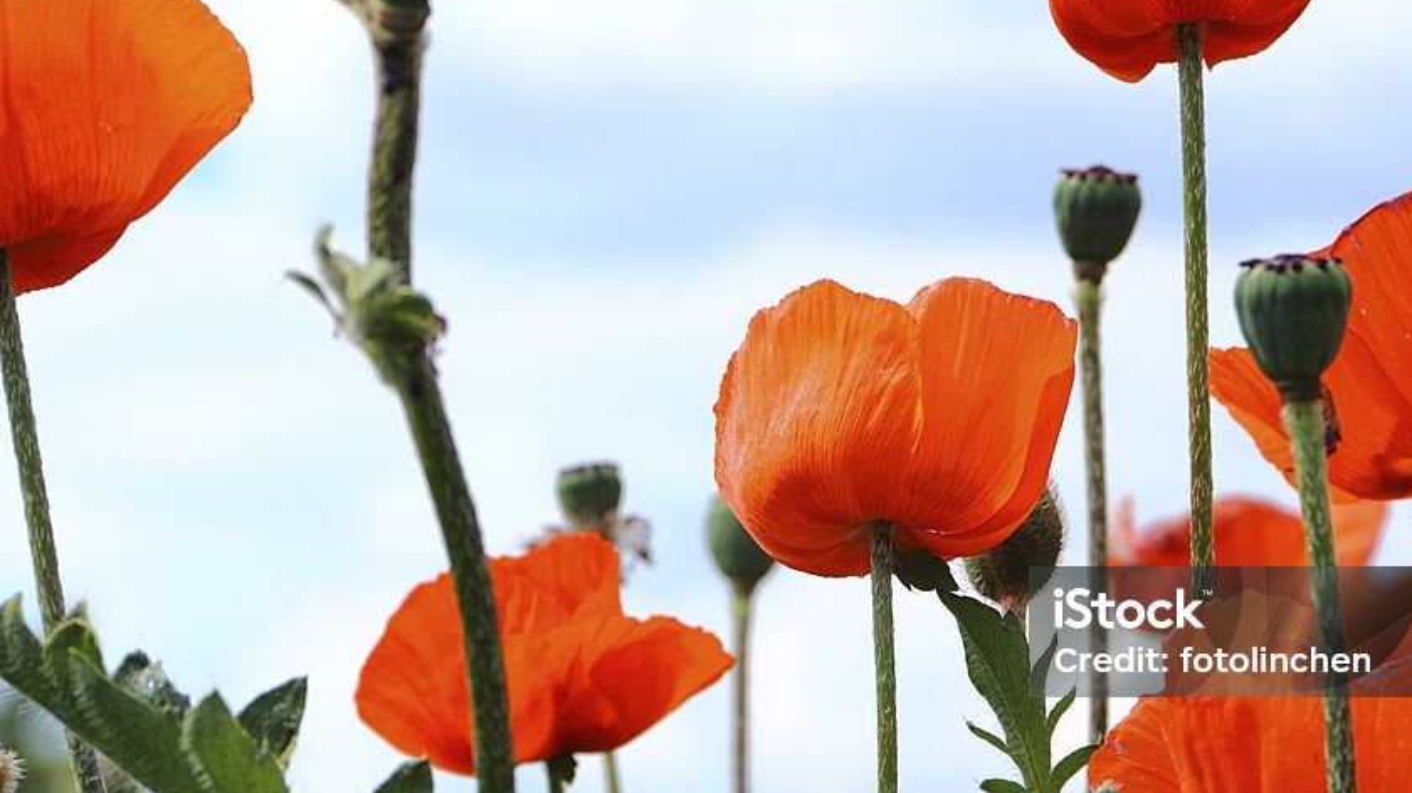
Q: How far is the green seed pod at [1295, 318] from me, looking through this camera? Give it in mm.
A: 723
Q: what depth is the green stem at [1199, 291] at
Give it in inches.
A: 33.4
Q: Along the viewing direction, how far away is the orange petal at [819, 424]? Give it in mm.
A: 834
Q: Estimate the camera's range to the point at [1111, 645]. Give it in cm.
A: 89.8
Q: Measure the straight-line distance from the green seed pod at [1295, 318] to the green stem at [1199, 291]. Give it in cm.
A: 12.7
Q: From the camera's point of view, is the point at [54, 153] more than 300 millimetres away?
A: Yep
